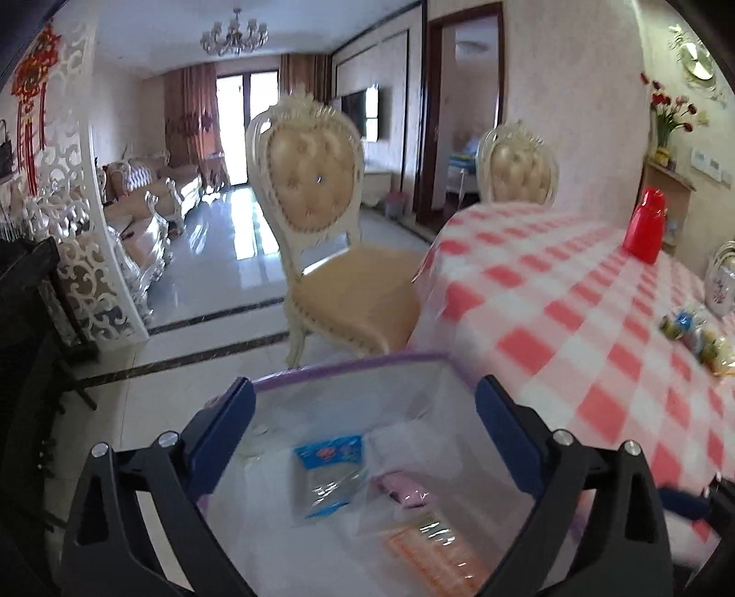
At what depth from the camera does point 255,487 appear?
0.242 m

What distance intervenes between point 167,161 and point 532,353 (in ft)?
16.976

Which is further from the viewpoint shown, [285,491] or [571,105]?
[571,105]

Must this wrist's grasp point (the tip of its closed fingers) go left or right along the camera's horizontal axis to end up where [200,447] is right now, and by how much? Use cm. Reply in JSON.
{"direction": "left", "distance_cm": 4.7}

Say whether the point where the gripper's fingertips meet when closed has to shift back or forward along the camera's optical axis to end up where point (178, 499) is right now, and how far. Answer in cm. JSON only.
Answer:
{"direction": "back", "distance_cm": 9.0}

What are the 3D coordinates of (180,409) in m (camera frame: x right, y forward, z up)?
(-0.791, 0.956, -0.459)

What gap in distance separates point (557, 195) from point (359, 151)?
1231 mm

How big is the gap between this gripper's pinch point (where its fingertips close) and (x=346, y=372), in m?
0.146

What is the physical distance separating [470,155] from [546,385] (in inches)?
128.33

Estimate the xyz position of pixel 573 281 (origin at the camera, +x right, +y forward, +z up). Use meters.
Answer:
(0.361, 0.398, 0.035)

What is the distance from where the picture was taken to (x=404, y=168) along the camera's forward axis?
9.203ft

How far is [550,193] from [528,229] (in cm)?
97.9

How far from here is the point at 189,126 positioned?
3429 millimetres

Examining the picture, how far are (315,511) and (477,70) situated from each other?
3417mm

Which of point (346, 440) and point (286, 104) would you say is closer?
point (346, 440)

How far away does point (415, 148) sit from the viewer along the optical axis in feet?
8.287

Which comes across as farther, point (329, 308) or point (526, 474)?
point (329, 308)

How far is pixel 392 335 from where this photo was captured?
72.4 cm

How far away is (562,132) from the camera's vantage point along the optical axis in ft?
3.748

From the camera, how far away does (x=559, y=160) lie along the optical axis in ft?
4.079

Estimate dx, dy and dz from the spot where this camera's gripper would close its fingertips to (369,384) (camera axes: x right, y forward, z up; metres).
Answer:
(0.003, 0.161, -0.053)

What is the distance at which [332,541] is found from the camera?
0.605 feet

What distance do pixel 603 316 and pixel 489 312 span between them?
21.2 centimetres

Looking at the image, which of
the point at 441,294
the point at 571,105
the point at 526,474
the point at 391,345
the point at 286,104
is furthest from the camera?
the point at 571,105

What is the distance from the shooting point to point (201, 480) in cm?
5.8

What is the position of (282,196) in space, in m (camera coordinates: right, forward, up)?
(-0.261, 0.817, 0.329)

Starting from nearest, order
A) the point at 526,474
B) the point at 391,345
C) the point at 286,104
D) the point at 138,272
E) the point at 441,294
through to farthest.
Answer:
the point at 526,474, the point at 441,294, the point at 391,345, the point at 286,104, the point at 138,272
